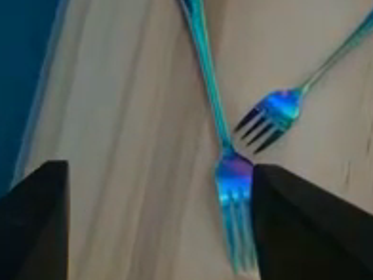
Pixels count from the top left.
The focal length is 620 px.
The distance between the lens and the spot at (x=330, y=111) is 39.7 cm.
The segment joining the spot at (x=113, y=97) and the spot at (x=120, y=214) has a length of 7.2 cm.
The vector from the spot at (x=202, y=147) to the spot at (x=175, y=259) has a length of 6.9 cm.
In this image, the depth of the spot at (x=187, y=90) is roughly 38.9 cm.
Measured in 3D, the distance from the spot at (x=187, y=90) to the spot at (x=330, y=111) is 9.0 cm.
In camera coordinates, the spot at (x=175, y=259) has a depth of 36.5 cm.
